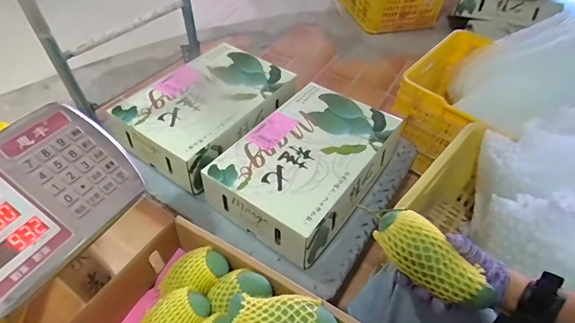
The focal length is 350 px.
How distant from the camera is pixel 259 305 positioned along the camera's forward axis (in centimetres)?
44.1

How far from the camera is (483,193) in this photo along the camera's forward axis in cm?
93.6

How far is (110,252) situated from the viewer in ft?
3.294

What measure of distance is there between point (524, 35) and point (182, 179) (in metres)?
1.234

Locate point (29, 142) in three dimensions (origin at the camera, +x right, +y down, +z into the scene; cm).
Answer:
(-32.0, -2.4, 43.2)

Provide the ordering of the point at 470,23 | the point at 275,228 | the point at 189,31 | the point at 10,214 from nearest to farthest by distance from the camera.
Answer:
1. the point at 10,214
2. the point at 275,228
3. the point at 189,31
4. the point at 470,23

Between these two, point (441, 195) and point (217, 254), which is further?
point (441, 195)

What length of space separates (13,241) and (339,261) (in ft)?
1.917

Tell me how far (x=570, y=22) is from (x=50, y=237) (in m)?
1.431

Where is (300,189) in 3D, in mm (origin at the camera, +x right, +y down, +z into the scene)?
(27, 59, 738)

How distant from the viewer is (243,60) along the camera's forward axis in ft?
3.509

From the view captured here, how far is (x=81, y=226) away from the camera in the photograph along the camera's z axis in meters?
0.436

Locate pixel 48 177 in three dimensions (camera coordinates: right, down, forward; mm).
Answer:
(-295, 20, 431)

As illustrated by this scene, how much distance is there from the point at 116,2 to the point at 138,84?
43.1 cm

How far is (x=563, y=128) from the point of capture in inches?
34.45

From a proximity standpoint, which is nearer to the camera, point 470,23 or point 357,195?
point 357,195

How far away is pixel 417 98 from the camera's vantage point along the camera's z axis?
1040 mm

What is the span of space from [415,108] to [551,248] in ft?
1.971

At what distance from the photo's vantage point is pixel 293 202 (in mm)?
715

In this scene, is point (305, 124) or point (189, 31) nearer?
point (305, 124)

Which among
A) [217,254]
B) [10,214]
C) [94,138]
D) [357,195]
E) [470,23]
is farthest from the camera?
[470,23]

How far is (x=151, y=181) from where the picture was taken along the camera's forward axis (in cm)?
91.5

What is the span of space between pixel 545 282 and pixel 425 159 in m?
0.786
